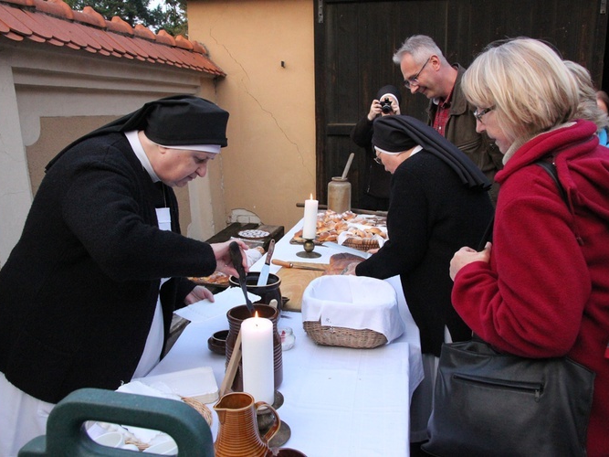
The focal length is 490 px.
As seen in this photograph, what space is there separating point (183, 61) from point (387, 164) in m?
3.33

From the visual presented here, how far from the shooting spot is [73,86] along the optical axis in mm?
3678

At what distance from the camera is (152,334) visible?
5.40 feet

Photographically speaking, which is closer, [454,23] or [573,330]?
[573,330]

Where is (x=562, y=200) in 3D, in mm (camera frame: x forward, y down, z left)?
(1171, -67, -623)

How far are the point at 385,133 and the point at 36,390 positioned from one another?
167cm

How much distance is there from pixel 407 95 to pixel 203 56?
92.9 inches

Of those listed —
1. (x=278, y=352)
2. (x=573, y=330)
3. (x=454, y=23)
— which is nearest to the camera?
(x=573, y=330)

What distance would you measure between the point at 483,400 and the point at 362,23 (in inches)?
185

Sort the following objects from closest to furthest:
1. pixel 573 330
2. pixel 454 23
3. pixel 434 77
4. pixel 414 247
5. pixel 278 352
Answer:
pixel 573 330, pixel 278 352, pixel 414 247, pixel 434 77, pixel 454 23

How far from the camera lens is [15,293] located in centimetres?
148

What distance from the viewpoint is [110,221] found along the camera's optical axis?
1.30 m

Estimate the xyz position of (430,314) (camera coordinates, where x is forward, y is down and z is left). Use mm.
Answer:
(2049, 361, -528)

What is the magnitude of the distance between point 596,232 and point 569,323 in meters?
0.23

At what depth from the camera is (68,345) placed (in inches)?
56.5

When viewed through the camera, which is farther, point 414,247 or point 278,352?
point 414,247

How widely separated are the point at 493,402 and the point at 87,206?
1.22 m

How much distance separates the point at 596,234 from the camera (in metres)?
1.19

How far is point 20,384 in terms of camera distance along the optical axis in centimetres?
146

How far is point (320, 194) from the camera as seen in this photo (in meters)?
5.75

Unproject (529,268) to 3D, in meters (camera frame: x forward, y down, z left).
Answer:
(1.16, 0.09, -0.54)

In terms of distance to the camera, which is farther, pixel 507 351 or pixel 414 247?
pixel 414 247

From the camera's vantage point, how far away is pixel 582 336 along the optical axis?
1.26 metres
